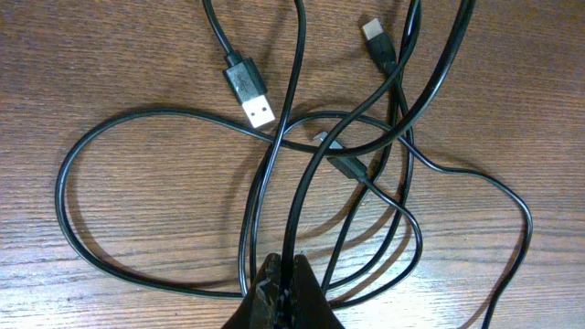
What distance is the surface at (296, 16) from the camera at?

Roughly 14.0 cm

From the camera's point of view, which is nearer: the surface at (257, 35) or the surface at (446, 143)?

The surface at (257, 35)

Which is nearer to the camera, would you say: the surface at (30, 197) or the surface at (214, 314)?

The surface at (30, 197)

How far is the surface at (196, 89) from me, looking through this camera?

Roughly 13.8 cm

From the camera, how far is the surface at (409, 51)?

Roughly 13.5 cm

